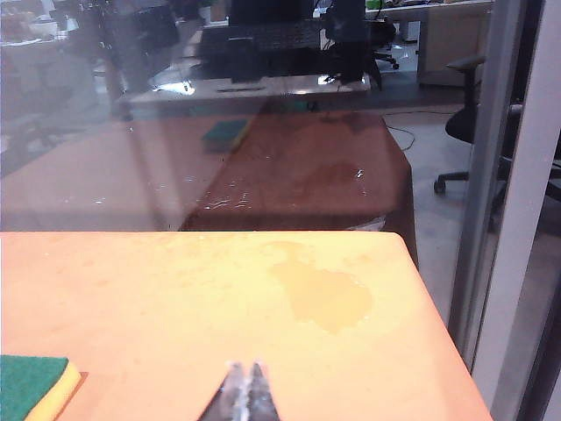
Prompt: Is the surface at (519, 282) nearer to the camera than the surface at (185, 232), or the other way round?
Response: The surface at (519, 282).

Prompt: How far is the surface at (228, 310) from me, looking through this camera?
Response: 0.394 meters.

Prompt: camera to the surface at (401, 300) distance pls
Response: 0.387 meters.

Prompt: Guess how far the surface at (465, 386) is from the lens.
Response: 0.302 meters.

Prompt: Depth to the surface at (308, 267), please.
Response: 0.444 meters.

